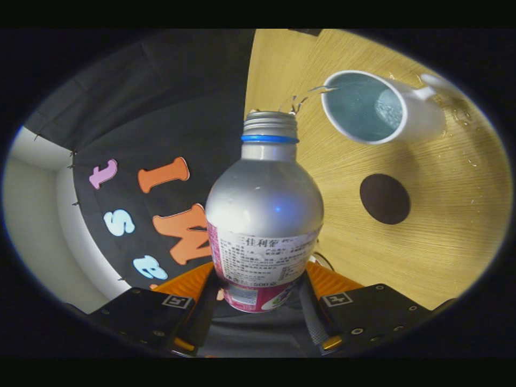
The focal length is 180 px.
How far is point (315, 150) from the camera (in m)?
0.262
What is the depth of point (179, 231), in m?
0.690
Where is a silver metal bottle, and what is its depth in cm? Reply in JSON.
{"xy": [265, 203], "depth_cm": 7.6}
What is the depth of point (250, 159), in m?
0.087
